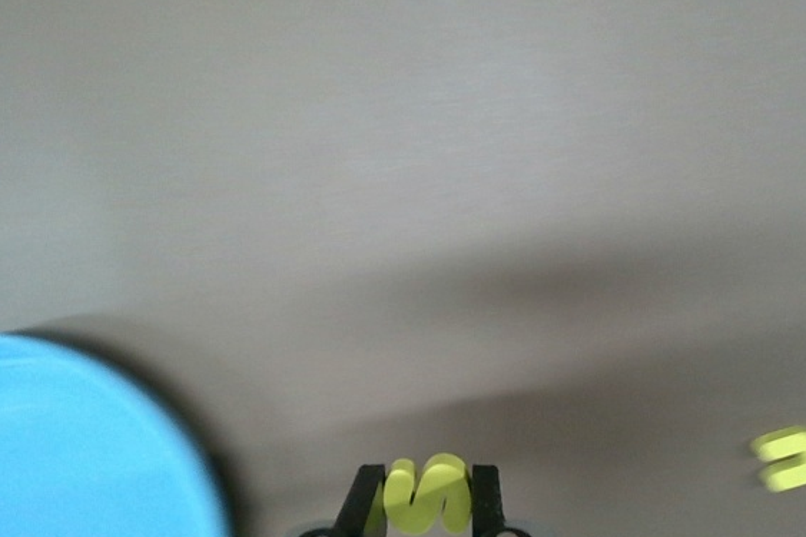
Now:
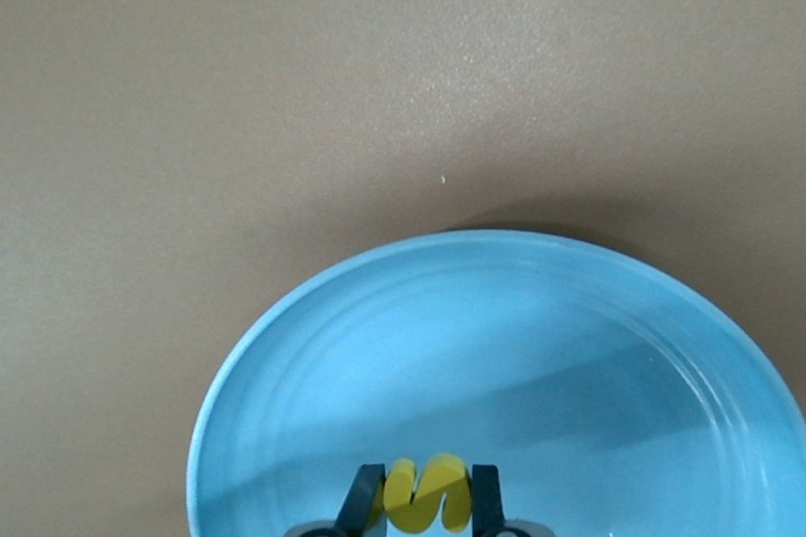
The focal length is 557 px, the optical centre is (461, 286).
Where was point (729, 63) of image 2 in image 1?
[191, 251]
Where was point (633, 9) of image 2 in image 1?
[133, 209]
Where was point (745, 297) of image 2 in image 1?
[208, 402]
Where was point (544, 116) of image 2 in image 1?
[80, 267]
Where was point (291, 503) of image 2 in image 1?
out of view
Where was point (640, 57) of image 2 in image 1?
[137, 239]
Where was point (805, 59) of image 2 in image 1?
[236, 256]
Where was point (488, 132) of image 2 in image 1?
[45, 271]
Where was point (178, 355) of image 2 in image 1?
out of view
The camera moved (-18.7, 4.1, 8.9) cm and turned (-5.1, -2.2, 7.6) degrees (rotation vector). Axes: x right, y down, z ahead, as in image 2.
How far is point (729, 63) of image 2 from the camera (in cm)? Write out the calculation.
Same point in image 1: (191, 251)
Lens distortion: small
Corrected for the turn = (191, 251) rotated by (5.1, 2.2, -7.6) degrees = (210, 236)
Parallax in x = 210 − 729 = -519 px
Pixels from centre = 210 − 461 = -251 px
Depth = (focal length × move right − pixels from centre × move ahead) ÷ parallax = (557 × (-18.7) − (-251) × 8.9) ÷ (-519) = (-10415.9 − (-2233.9)) ÷ (-519) = -8182 ÷ (-519) = 15.8 cm
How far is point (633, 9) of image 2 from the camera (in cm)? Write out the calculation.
Same point in image 1: (133, 209)
Lens distortion: small
Corrected for the turn = (133, 209) rotated by (5.1, 2.2, -7.6) degrees = (147, 203)
Parallax in x = 147 − 633 = -486 px
Pixels from centre = 147 − 461 = -314 px
Depth = (focal length × move right − pixels from centre × move ahead) ÷ parallax = (557 × (-18.7) − (-314) × 8.9) ÷ (-486) = (-10415.9 − (-2794.6)) ÷ (-486) = -7621.3 ÷ (-486) = 15.7 cm
